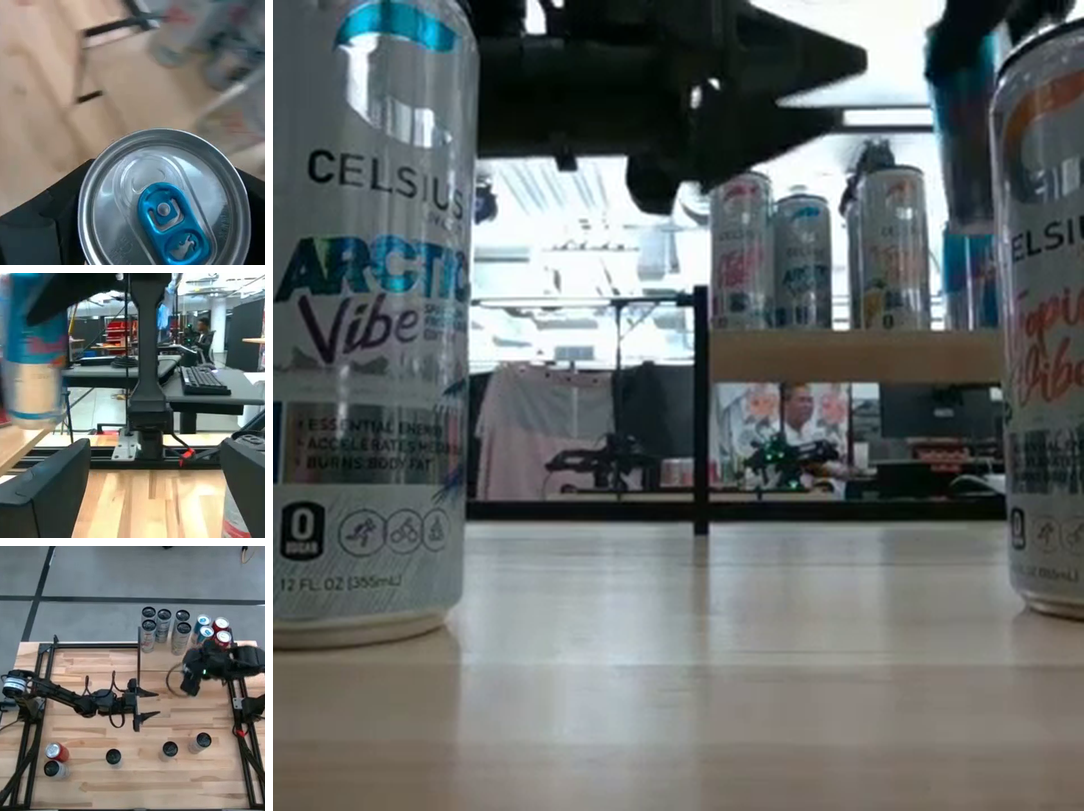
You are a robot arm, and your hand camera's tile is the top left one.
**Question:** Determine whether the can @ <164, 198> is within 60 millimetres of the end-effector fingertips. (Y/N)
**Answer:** Y

